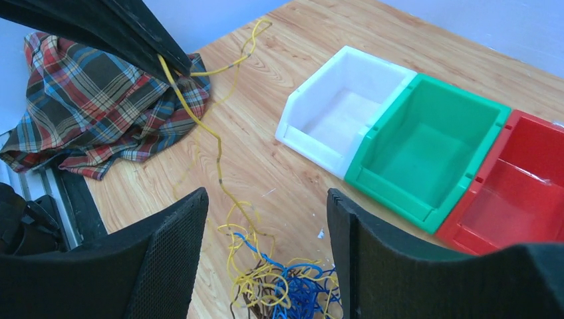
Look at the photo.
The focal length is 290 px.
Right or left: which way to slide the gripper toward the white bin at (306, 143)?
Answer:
Hmm, right.
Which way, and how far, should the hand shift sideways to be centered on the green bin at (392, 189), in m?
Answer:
My estimate is 0.141 meters to the right.
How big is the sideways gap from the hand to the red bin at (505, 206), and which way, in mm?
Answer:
For the red bin at (505, 206): 291 millimeters to the right.
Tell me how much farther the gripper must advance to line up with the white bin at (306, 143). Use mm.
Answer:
It's 192 millimeters.
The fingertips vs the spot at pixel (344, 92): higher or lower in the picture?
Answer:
In the picture, the fingertips appear lower than the spot at pixel (344, 92).
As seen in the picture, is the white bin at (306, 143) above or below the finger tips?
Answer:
In the picture, the white bin at (306, 143) is above the finger tips.
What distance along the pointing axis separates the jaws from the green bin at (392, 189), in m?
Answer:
0.110 meters or so.
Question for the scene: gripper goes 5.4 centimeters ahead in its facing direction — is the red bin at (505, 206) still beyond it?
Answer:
Yes.
